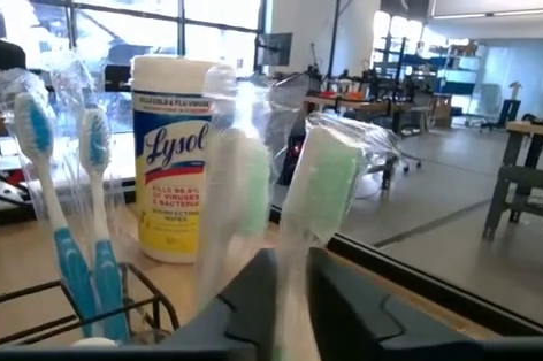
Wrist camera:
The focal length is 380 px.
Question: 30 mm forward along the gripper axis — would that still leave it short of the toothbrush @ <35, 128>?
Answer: yes

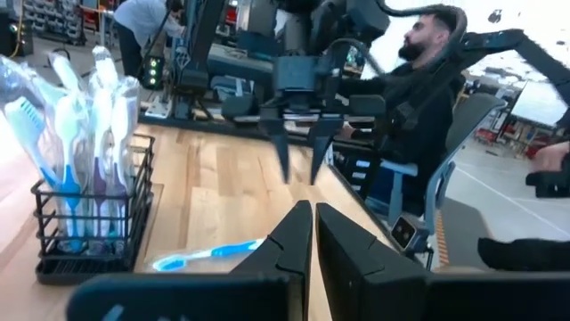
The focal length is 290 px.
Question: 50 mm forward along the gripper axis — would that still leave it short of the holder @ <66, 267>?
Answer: yes

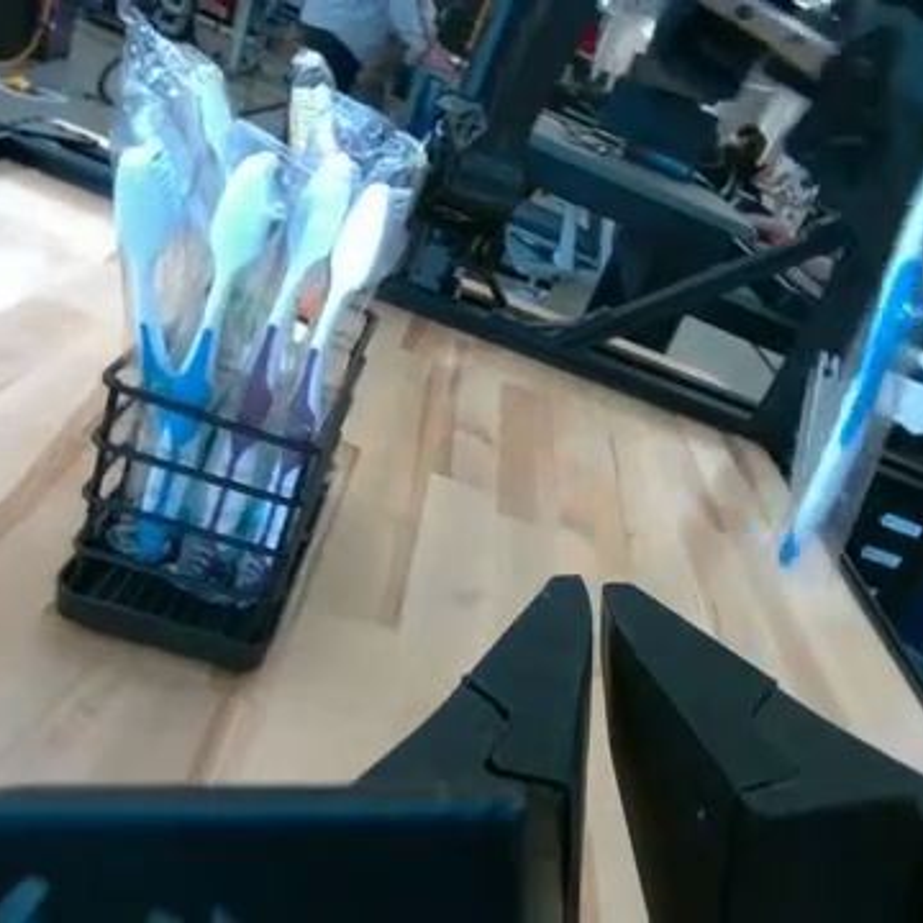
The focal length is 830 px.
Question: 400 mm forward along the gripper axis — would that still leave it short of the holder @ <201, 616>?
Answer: no

